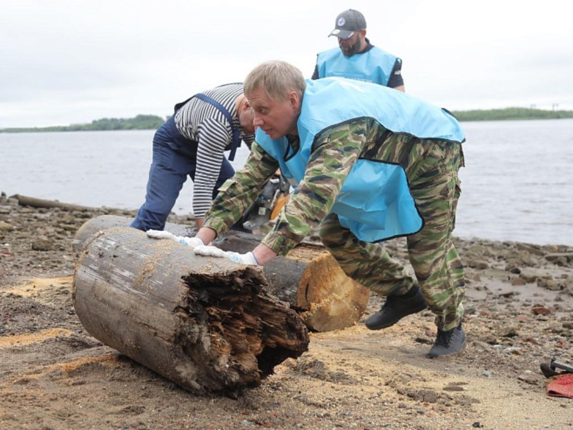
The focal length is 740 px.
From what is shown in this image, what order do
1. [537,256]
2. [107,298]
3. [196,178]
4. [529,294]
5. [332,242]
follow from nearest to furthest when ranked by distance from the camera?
[107,298], [332,242], [196,178], [529,294], [537,256]

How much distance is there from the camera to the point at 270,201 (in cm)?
706

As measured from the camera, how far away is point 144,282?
382cm

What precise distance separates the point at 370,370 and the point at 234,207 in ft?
4.54

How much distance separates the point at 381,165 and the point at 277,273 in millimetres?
1777

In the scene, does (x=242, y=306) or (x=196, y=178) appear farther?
(x=196, y=178)

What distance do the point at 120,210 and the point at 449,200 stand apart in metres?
12.2

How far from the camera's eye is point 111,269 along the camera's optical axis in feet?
13.5

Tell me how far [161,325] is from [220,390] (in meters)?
0.45

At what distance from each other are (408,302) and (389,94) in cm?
171

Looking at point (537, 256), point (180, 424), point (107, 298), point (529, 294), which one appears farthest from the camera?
point (537, 256)

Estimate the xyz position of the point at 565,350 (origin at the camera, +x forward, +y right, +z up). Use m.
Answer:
(5.66, 2.13, -1.03)

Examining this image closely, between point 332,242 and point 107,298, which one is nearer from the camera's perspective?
point 107,298

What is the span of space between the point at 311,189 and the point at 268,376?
1.15 metres

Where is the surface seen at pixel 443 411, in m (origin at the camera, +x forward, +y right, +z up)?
(4.01, 0.85, -1.07)

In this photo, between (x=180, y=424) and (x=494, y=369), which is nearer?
(x=180, y=424)

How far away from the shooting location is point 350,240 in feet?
16.4

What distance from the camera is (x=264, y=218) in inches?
277

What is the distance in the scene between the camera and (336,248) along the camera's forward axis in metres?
5.04

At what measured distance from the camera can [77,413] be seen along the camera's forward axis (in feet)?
11.3

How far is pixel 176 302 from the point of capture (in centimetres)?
359

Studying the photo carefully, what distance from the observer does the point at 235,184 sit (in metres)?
4.41

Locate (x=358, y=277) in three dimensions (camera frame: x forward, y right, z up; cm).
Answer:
(525, 51, -45)
